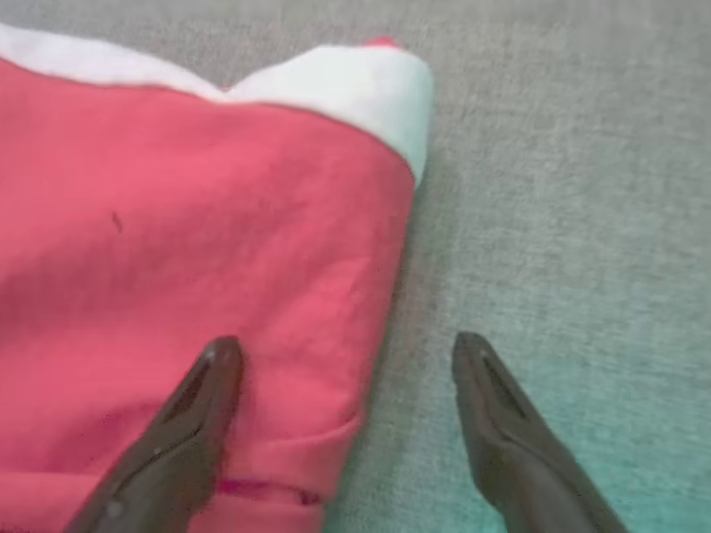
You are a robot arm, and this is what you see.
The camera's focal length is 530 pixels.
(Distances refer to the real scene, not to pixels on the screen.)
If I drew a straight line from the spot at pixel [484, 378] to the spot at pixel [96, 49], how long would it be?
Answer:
It comes to 14.2 cm.
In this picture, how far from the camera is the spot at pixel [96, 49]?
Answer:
It's roughly 15.3 cm from the lens.
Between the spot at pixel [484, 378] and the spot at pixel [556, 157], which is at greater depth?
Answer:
The spot at pixel [556, 157] is further away.
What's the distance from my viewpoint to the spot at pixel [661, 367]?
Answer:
About 10.1 cm from the camera.
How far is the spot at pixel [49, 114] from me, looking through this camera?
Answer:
13.9 cm or so.
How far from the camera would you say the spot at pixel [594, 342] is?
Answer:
About 10.5 cm.
